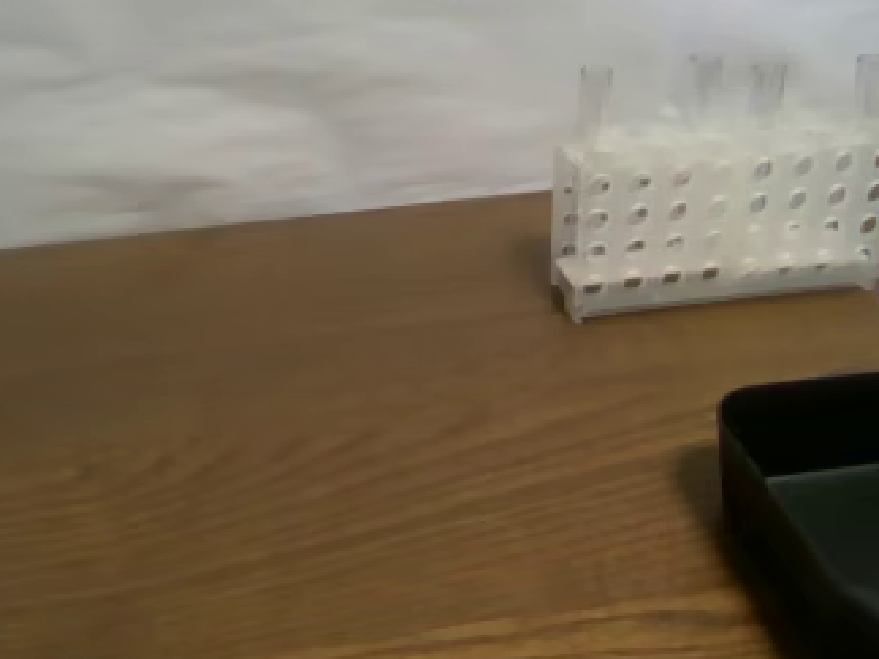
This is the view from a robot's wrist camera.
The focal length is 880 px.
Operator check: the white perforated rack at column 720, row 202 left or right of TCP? right
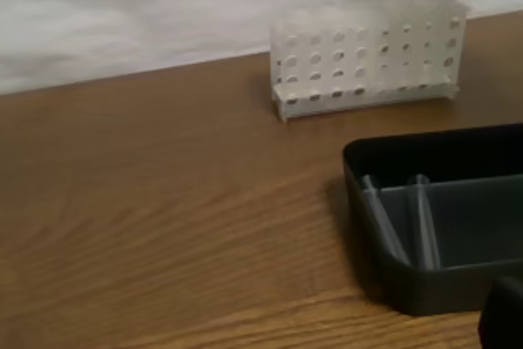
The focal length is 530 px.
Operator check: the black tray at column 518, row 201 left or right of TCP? right
